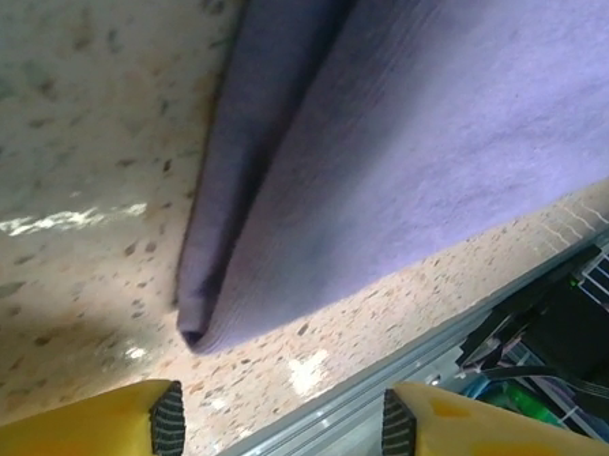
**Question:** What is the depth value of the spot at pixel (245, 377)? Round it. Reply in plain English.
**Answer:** Close to 0.14 m.

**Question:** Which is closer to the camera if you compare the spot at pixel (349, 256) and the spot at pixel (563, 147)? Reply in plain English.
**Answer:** The nearer one is the spot at pixel (349, 256).

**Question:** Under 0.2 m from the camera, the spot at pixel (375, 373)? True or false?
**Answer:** false

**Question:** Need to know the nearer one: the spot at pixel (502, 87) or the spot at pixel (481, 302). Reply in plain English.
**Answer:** The spot at pixel (502, 87) is nearer.

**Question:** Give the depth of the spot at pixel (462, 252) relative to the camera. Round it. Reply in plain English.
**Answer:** The depth is 0.19 m.

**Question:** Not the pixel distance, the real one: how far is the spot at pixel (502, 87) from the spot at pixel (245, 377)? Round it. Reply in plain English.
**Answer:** My estimate is 0.09 m.

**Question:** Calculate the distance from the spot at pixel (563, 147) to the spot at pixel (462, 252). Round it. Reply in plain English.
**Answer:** I get 0.06 m.

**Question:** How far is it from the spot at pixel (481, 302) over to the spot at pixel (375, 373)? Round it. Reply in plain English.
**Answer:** It's about 0.09 m.

